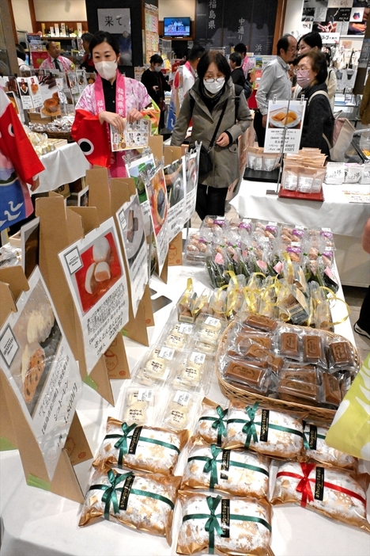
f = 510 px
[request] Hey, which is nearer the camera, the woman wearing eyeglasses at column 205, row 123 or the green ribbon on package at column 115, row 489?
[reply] the green ribbon on package
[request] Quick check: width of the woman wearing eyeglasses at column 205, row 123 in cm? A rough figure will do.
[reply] 45 cm
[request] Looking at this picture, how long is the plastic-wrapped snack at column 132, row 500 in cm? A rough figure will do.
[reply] 19 cm
